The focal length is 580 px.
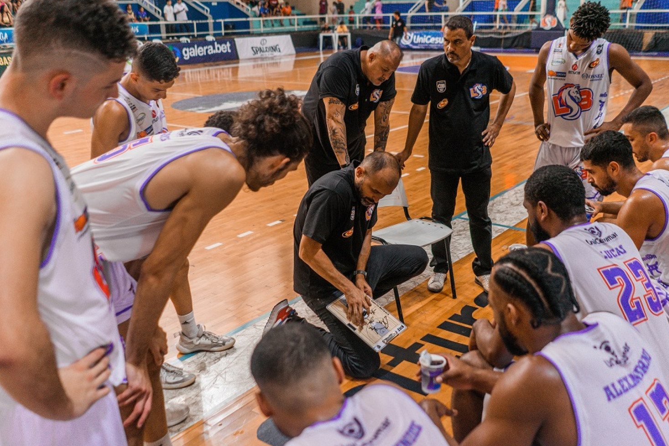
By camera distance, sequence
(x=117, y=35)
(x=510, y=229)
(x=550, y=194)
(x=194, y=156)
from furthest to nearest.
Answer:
(x=510, y=229), (x=550, y=194), (x=194, y=156), (x=117, y=35)

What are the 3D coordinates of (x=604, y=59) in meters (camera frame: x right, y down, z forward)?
(2.10, -1.27, 4.42)

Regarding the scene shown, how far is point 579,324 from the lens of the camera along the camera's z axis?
1.82 m

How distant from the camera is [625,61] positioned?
14.5 ft

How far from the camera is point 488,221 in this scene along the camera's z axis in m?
4.49

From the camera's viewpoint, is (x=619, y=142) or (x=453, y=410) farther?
(x=619, y=142)

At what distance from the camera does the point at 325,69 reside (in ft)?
14.3

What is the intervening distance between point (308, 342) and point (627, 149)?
8.57 feet

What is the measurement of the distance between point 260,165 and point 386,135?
9.20ft

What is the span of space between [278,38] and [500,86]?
62.7ft

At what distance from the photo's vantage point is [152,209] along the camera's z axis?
1891 millimetres

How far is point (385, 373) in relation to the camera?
3500 millimetres

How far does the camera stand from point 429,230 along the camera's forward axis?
14.6ft

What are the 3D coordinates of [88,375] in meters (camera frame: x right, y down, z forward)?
(-0.59, 0.37, 1.43)

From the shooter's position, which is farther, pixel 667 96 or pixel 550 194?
pixel 667 96

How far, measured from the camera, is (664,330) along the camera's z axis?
7.03ft

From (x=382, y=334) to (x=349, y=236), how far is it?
664mm

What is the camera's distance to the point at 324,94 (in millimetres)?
4319

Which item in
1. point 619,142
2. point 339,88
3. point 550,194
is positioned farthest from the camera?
point 339,88

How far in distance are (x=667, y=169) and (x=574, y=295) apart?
191 centimetres

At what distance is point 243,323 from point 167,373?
76 cm

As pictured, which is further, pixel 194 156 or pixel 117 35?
pixel 194 156

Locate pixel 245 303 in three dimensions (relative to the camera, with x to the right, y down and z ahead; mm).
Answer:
(-660, 595, 4365)
